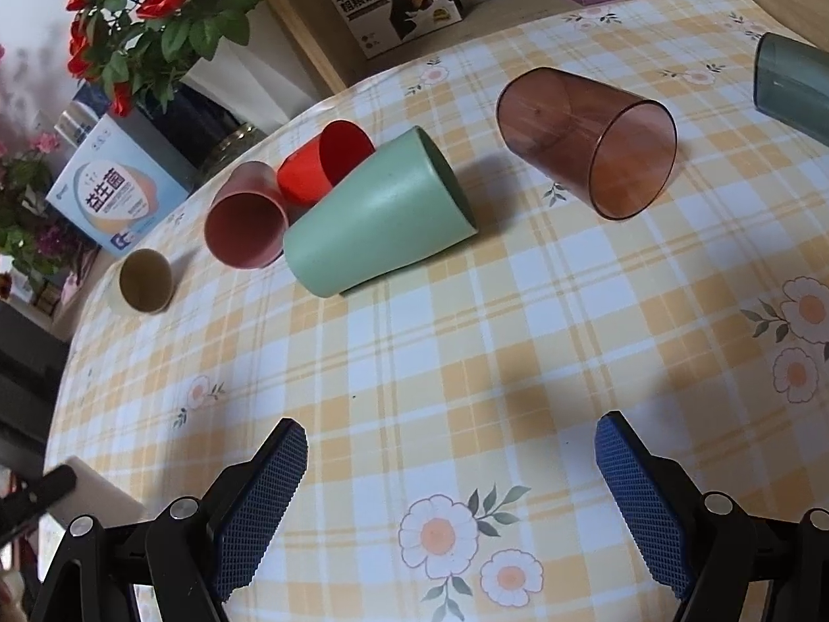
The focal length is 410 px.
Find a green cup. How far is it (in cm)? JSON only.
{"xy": [400, 208], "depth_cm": 20.1}
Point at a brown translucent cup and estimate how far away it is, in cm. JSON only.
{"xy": [605, 143], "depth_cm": 17.9}
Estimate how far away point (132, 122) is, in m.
0.469
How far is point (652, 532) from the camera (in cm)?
7.5
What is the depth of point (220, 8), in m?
0.274
